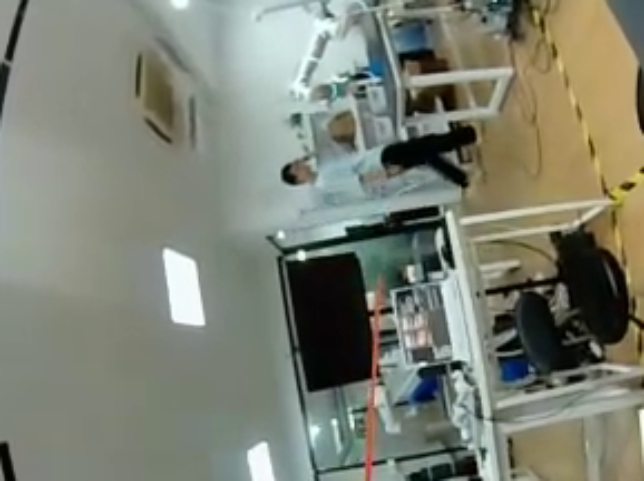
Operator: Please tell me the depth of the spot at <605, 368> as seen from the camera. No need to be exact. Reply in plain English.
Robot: Roughly 1.9 m.
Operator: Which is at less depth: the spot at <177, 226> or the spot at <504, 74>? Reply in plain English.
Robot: The spot at <504, 74>, by the look of it.
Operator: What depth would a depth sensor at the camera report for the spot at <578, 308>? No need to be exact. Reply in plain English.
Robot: 1.5 m or so.
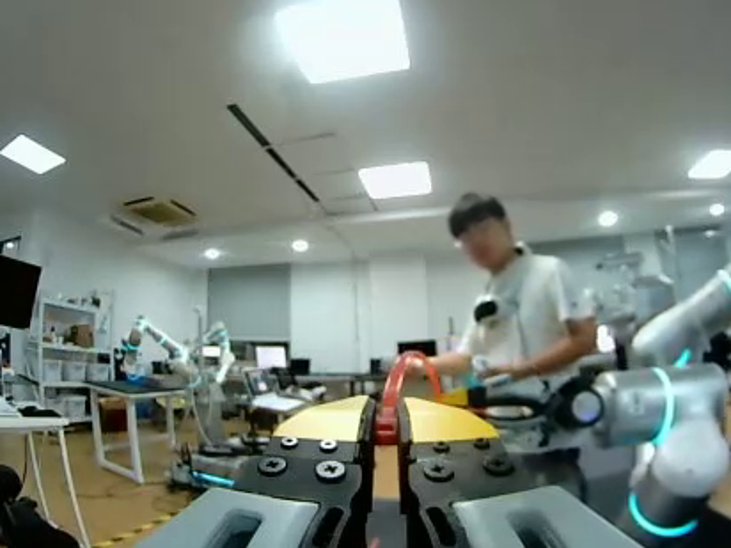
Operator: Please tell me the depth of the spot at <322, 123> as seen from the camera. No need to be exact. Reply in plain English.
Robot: Roughly 2.5 m.
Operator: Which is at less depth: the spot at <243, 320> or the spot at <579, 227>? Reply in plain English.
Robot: The spot at <579, 227>, by the look of it.
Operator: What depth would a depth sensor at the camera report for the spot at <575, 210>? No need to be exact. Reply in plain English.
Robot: 4.0 m or so.
